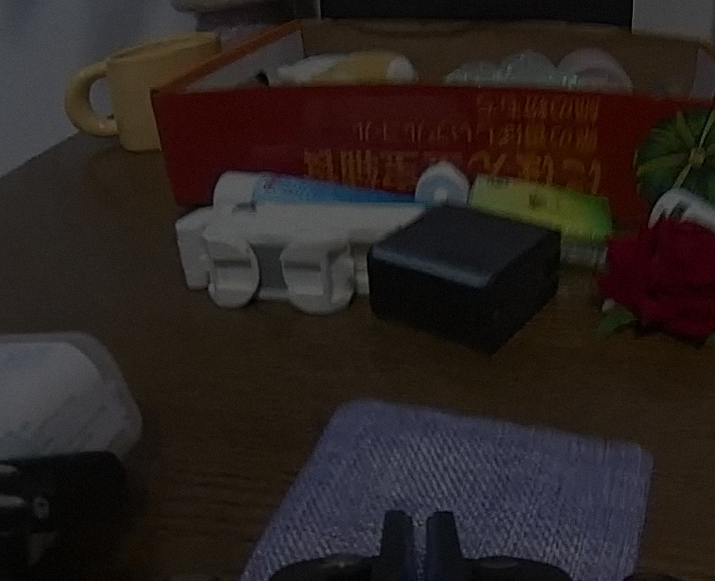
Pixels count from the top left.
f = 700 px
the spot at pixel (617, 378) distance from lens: 229 millimetres
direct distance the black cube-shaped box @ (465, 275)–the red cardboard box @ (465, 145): 116 millimetres
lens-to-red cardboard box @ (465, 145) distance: 335 millimetres
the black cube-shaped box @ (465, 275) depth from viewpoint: 241 millimetres
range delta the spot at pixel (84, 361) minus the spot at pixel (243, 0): -384 millimetres
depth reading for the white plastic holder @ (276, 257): 285 millimetres
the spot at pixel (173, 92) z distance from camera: 362 millimetres
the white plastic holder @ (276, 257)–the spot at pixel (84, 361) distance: 117 millimetres
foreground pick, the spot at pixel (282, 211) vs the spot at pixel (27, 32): the spot at pixel (282, 211)
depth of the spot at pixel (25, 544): 127 millimetres
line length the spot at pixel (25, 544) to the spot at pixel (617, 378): 190 millimetres
